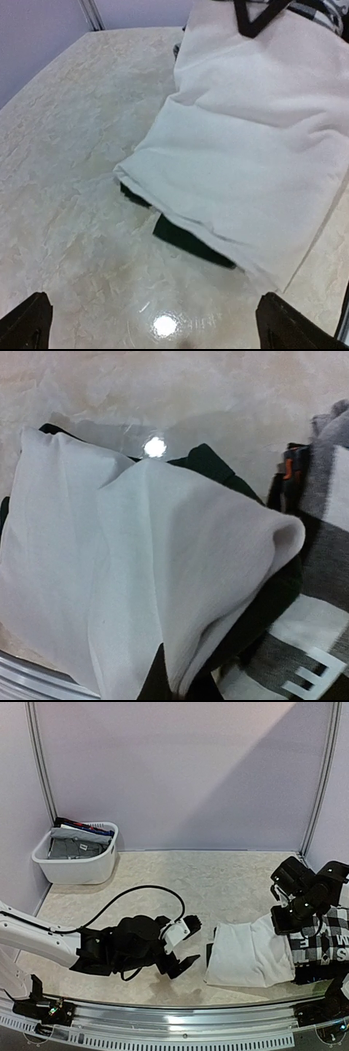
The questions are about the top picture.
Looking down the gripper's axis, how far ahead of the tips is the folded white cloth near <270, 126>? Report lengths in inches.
6.4 inches
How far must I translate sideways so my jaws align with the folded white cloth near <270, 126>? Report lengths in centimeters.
10.9 centimeters to the right
